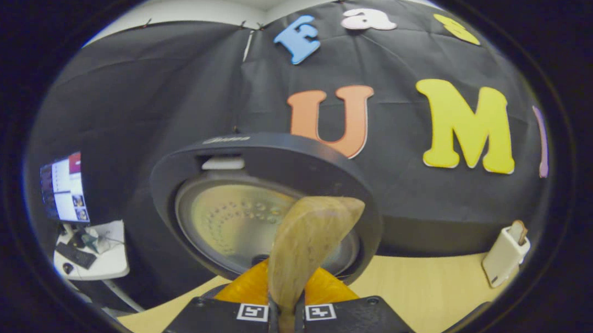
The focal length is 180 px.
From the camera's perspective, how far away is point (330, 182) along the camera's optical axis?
0.10 m

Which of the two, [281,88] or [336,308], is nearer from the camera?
[336,308]

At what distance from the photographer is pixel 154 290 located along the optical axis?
22.44 inches

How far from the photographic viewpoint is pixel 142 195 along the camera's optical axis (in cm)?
59.5

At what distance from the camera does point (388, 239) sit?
50.1 cm

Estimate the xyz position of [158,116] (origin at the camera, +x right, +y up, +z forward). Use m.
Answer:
(-0.590, 0.279, 0.597)

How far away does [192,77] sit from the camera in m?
0.65

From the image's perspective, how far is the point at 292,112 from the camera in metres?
0.68

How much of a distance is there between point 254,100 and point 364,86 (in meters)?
0.48

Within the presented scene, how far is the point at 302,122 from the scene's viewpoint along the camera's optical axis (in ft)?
2.17

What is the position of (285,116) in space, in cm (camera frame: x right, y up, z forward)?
(-4.1, 23.1, 70.2)

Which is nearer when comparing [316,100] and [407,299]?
[407,299]

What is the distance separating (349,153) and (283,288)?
0.54 meters

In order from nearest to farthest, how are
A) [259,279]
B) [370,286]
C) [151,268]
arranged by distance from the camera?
[259,279] → [370,286] → [151,268]

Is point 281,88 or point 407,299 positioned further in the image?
point 281,88

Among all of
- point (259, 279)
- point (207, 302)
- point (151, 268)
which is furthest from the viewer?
point (151, 268)

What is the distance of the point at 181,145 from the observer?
68.1cm

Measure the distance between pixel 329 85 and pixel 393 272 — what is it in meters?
0.71

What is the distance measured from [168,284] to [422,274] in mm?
1210

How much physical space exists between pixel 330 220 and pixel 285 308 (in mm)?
61

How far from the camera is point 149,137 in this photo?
0.58 metres

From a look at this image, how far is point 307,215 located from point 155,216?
34.29 inches

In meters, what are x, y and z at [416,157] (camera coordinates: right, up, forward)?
(0.350, 0.044, 0.447)
